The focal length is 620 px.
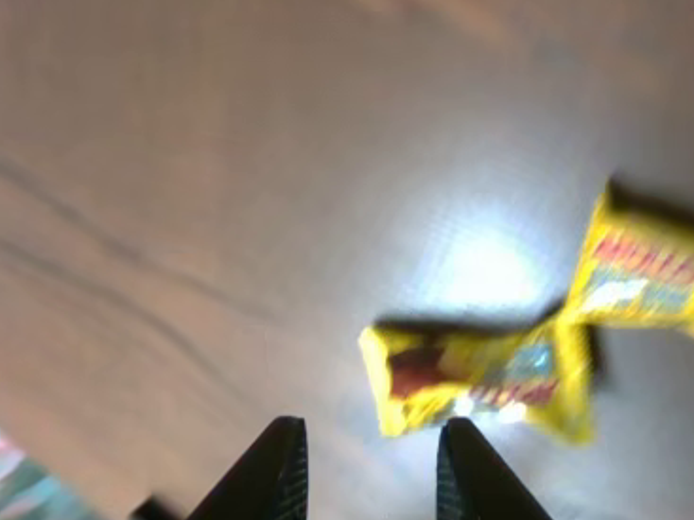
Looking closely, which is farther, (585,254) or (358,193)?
(358,193)

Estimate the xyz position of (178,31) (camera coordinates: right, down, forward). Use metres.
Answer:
(-0.094, -0.128, 0.340)

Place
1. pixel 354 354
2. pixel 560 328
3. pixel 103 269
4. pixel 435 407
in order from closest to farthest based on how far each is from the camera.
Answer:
pixel 560 328, pixel 435 407, pixel 354 354, pixel 103 269

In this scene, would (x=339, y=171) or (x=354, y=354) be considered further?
(x=354, y=354)

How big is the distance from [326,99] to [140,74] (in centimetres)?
13.0

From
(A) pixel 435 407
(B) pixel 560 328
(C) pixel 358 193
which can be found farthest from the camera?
(C) pixel 358 193

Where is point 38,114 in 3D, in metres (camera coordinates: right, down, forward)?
(-0.211, -0.100, 0.422)

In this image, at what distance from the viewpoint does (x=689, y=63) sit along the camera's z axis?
22.1 centimetres

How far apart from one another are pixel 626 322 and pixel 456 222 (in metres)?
0.086

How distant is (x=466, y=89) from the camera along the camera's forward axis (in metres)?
0.267

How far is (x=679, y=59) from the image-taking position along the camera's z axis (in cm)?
22.2

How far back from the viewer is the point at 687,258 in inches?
8.66

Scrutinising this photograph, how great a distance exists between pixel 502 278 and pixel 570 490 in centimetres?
11.0

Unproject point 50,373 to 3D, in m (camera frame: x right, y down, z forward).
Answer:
(-0.240, 0.091, 0.507)

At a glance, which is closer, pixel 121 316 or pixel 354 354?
pixel 354 354

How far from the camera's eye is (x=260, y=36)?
314 millimetres

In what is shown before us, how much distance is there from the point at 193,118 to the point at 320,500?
244 millimetres

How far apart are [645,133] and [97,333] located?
388 mm

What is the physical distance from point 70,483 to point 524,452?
41.2 centimetres

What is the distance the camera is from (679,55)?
0.728 feet

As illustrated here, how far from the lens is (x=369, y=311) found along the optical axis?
1.077 ft

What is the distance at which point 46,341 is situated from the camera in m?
0.497

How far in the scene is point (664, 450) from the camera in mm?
269
